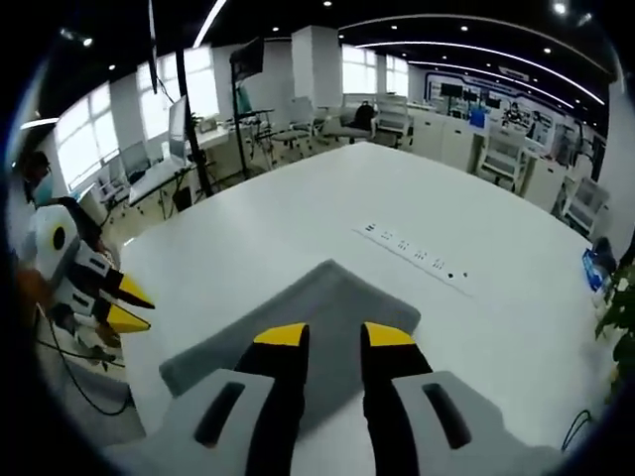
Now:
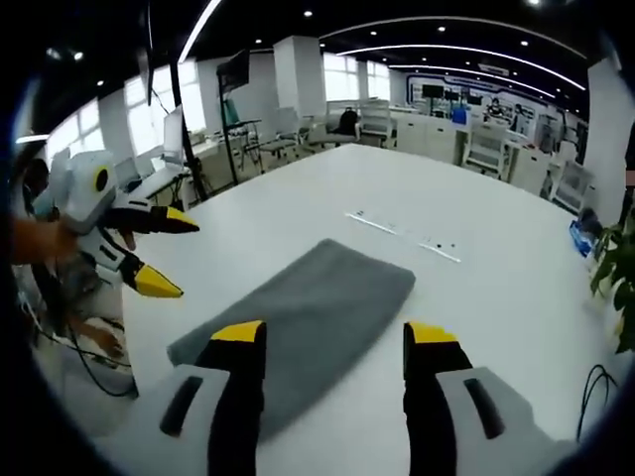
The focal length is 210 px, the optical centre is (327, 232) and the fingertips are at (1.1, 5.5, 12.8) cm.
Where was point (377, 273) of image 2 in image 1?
[378, 306]
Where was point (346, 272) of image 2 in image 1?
[346, 301]
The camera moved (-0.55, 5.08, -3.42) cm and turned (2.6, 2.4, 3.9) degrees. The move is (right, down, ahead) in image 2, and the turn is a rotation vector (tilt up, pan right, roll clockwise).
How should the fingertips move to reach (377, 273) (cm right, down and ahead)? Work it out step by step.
In image 1: (378, 306)
Lens distortion: too large to triangulate
Depth ≈ 34.1 cm
Right of the camera ≈ 8.4 cm
Down from the camera ≈ 6.8 cm
Offset = (right, down, depth) - fingertips = (8.4, 6.8, 34.1) - (1.1, 5.5, 12.8) = (7.3, 1.3, 21.3) cm
Is that point where the fingertips would close? no
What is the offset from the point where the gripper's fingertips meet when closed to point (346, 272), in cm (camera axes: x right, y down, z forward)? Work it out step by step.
In image 1: (346, 301)
Lens distortion: small
With the camera's turn undone = (346, 301) rotated by (-2.6, -2.4, -3.9) degrees = (342, 310)
Disparity in y = 310 - 272 = 38 px
Pixels from centre = 310 - 232 = 78 px
Depth = (focal length × move down - pixels from centre × move ahead) / disparity = (210 × 5.08 - 78 × (-3.42)) / 38 = (1066.8 - (-266.76)) / 38 = 1333.56 / 38 = 35.1 cm
Right of the camera = (x - centre x) × depth / focal length = (346 - 327) × 35.1 / 210 = 3.2 cm
Down from the camera = (y - centre y) × depth / focal length = (272 - 232) × 35.1 / 210 = 6.7 cm
Offset = (right, down, depth) - fingertips = (3.2, 6.7, 35.1) - (1.1, 5.5, 12.8) = (2.1, 1.2, 22.3) cm
Is that point where the fingertips would close? no
